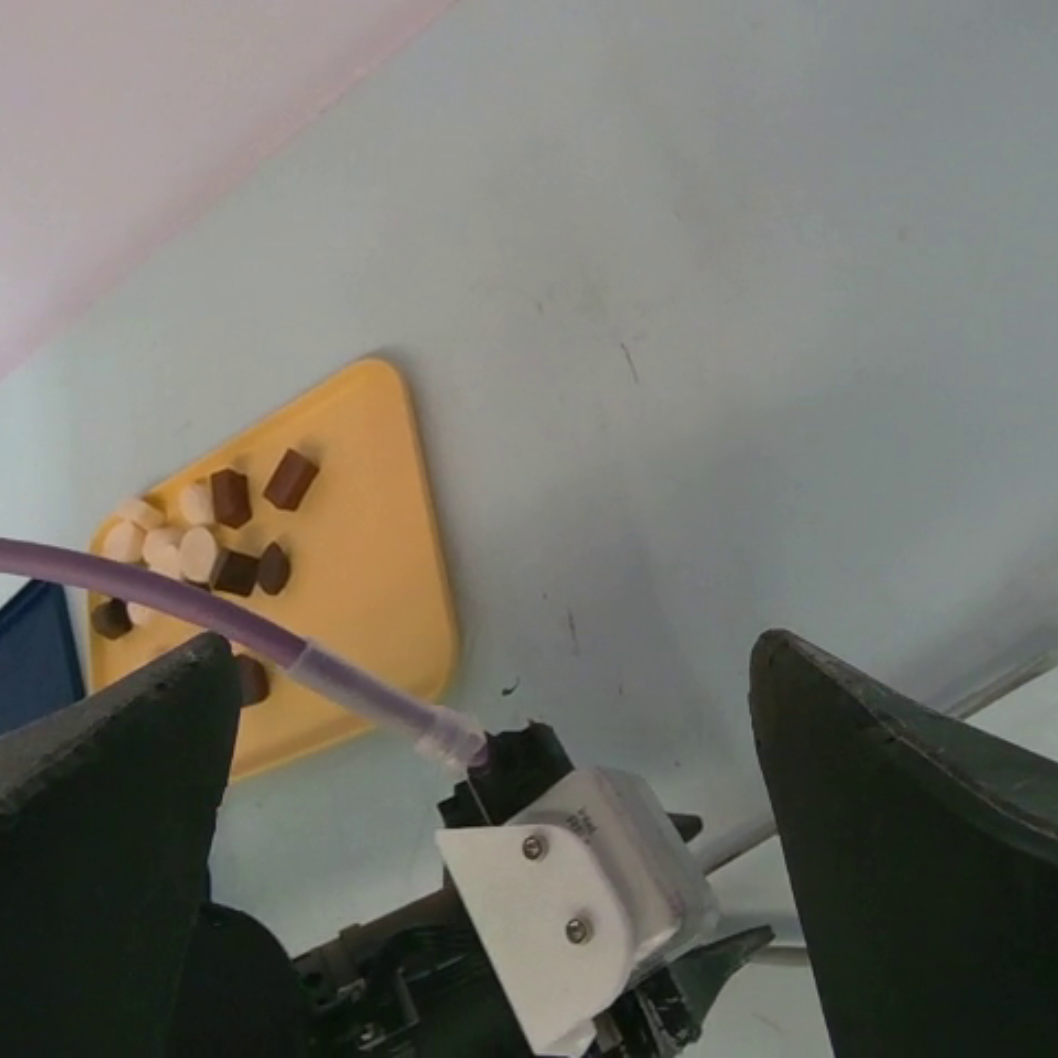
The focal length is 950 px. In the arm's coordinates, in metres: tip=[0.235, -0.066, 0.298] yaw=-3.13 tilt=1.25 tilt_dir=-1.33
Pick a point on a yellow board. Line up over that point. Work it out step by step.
Yellow board: pixel (366, 605)
Going straight down, the gripper lands at: (903, 746)
Offset right in the image ≈ -0.282 m
Offset up in the image ≈ 0.092 m
Image right, in the arm's axes = (cos(yaw), sin(yaw)) = (cos(-3.13), sin(-3.13)) = (-1.000, -0.012)
Image up, in the arm's axes = (-sin(yaw), cos(yaw)) = (0.012, -1.000)
Move = offset right × image right + offset up × image up = -0.282 × (-1.000, -0.012) + 0.092 × (0.012, -1.000) = (0.283, -0.089) m
New position = tip + move = (0.235, -0.066) + (0.283, -0.089) = (0.518, -0.155) m
Length of the move = √(0.283² + (-0.089)²) = 0.297 m
Already lined up (within 0.02 m)? 0.297 ≥ 0.02, so no
